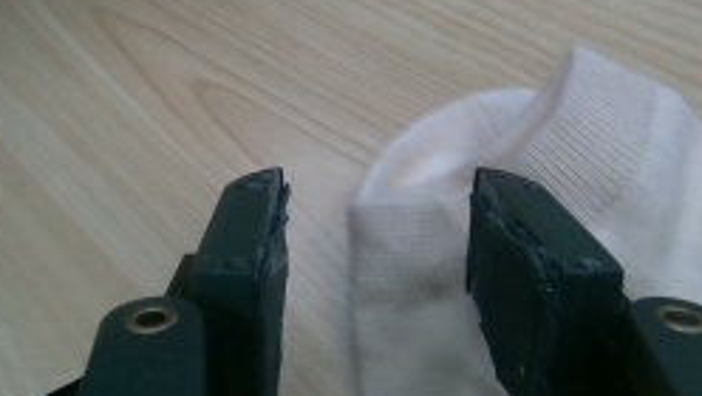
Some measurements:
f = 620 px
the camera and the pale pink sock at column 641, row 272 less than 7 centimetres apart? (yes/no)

no

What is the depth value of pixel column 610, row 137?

Approximately 11.8 centimetres.

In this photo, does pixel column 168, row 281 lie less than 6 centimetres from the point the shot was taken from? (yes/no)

no

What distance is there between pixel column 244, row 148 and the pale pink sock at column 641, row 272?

The distance is about 8.9 centimetres.

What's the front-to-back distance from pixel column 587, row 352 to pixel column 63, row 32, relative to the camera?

I'd say 10.1 centimetres.

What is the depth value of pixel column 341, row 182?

Roughly 13.9 centimetres from the viewpoint.

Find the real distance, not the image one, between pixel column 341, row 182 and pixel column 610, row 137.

5.6 centimetres or so.

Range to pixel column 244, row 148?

Roughly 14.7 centimetres.

